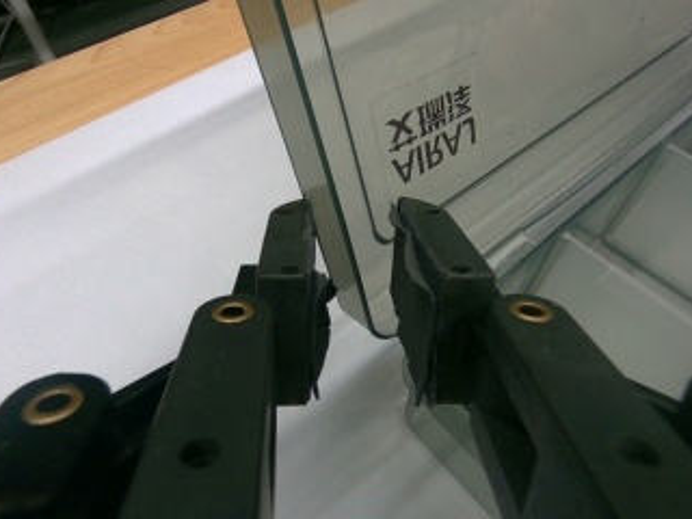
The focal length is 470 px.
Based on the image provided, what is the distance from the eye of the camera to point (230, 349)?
0.065 m

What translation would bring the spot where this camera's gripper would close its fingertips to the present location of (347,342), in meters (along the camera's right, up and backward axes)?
(-0.005, -0.019, -0.029)

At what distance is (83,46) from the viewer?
145.5 centimetres

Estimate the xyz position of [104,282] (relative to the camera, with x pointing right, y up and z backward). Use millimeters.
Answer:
(-81, -8, -152)

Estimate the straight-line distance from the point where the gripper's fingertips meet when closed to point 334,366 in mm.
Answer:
36

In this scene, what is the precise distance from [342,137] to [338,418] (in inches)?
3.01

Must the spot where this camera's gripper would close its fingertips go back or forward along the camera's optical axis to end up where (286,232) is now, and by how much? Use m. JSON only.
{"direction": "back", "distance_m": 0.018}

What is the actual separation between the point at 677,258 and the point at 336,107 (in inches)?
4.72

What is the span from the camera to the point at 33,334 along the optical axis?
0.460ft

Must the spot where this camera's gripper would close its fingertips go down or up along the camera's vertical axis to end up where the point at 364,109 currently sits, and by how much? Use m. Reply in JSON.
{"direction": "up", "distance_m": 0.036}

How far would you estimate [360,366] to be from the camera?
0.137 m

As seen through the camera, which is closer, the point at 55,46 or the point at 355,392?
the point at 355,392

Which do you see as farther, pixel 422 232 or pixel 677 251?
pixel 677 251

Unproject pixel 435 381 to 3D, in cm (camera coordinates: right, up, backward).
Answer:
(1.6, -2.2, -8.5)

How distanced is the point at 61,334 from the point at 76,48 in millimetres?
1665

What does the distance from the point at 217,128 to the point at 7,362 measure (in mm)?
117

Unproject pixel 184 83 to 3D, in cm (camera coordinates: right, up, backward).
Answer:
(-7.6, 8.3, -21.7)

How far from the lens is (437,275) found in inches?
3.16

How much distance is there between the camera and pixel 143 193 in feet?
0.577

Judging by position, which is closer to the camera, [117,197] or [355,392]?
[355,392]

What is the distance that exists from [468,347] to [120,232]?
13.4 cm

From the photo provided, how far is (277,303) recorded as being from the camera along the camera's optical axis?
8.0cm

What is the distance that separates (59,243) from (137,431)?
0.406 feet

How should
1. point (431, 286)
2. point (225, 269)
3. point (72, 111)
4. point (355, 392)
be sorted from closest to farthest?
1. point (431, 286)
2. point (355, 392)
3. point (225, 269)
4. point (72, 111)

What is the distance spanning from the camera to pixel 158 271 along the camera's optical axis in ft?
0.509

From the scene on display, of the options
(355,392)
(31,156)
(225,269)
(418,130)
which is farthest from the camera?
(31,156)

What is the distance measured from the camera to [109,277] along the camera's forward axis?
153 millimetres
